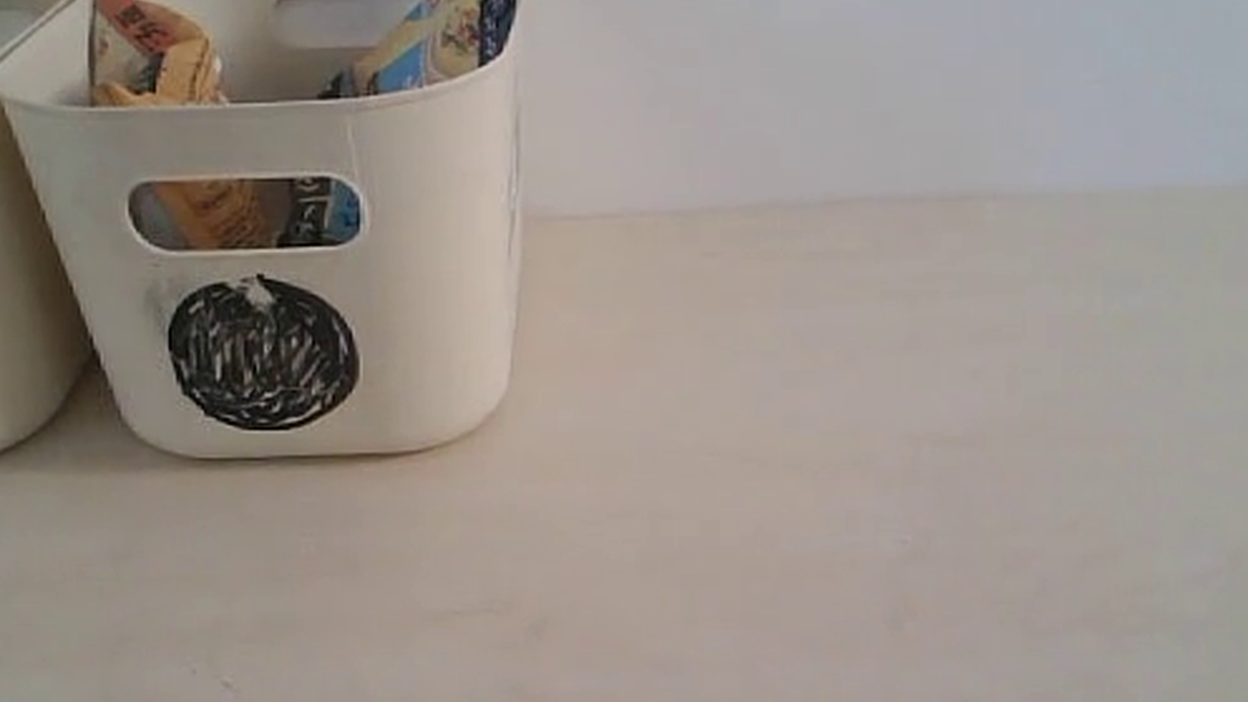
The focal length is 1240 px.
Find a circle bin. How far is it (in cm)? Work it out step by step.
Location: (413, 300)
Edges: (43, 205), (516, 198)
Size in the image = √((516 - 43)² + (205 - 198)²) = 473 px
Real size ≈ 16.3 cm
Depth = focal length · real size / size in the image = 1240 · 16.3 / 473 = 42.7 cm
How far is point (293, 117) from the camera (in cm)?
38.8
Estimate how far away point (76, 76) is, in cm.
48.8
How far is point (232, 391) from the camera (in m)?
0.46
